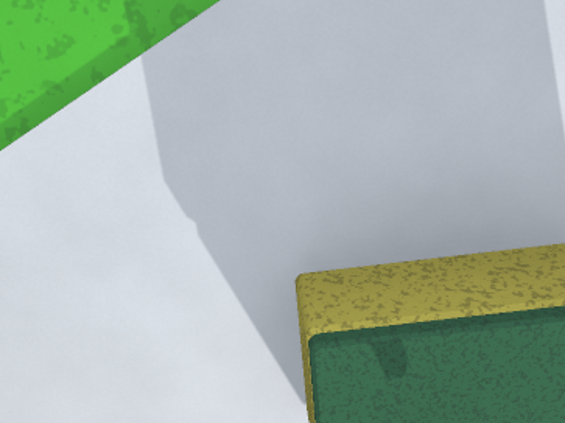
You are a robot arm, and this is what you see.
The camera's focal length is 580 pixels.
Query: Which of the sponge near <475, 369> and the spot at <514, 235> is at the greater distance from the camera?
Result: the spot at <514, 235>
Query: Tell me the distance from the camera to the spot at <256, 139>. Give it in inches.
Result: 6.3 inches
Query: What distance is the spot at <21, 383> from the camera at? Give it in inches.
Result: 7.3 inches
Query: Range to the spot at <19, 229>? Give it in inches.
Result: 6.4 inches
